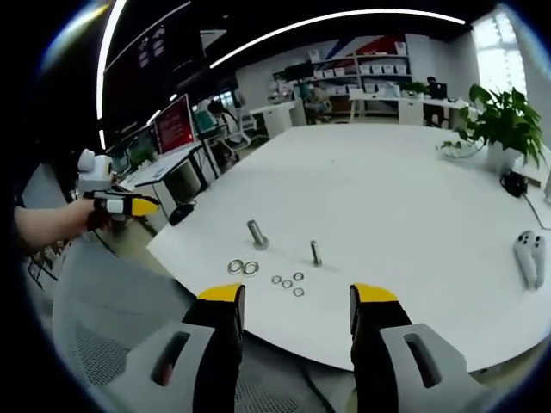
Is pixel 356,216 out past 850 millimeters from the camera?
nope
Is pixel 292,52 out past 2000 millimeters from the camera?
yep
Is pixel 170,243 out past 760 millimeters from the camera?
nope
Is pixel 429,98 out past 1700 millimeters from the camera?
yep
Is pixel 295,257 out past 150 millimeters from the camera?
yep
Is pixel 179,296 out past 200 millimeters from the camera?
yep
